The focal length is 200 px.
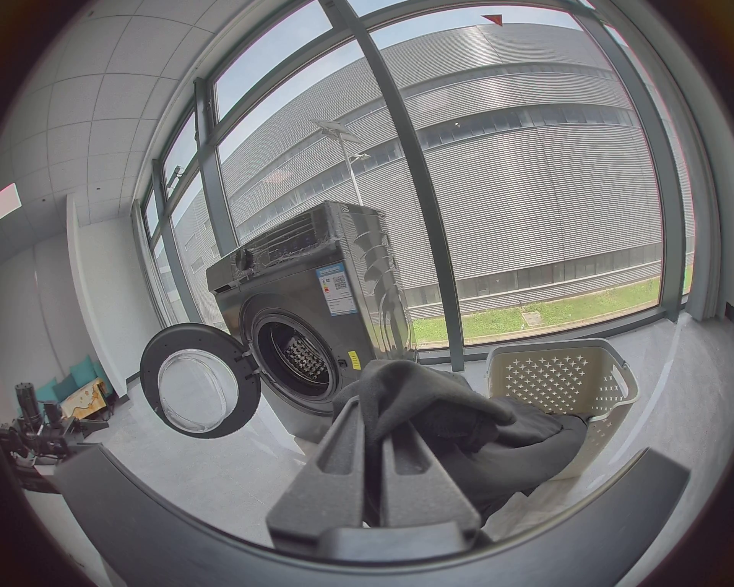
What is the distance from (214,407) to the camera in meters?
0.505

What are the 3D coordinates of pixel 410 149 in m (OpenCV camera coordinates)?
(0.176, -0.589, 0.696)

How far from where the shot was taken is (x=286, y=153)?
1035 millimetres

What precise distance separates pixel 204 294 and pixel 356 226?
2319mm

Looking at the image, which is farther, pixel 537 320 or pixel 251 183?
pixel 251 183

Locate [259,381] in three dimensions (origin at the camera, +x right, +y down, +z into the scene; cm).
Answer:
(-40.1, 32.9, 64.9)

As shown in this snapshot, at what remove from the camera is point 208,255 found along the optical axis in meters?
1.598

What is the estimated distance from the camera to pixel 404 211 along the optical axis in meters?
0.917

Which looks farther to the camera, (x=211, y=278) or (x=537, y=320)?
(x=537, y=320)

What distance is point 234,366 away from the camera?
1.940 ft

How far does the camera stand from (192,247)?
1.713 m

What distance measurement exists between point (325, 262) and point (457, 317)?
2.290 ft

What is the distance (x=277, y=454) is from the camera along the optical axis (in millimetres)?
696

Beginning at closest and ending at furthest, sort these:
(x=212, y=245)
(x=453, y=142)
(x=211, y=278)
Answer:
1. (x=211, y=278)
2. (x=453, y=142)
3. (x=212, y=245)

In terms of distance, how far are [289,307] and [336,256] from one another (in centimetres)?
20.2

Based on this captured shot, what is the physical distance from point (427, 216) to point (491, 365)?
1.970ft

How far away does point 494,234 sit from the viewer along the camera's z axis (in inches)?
31.58

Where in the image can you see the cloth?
(459,437)
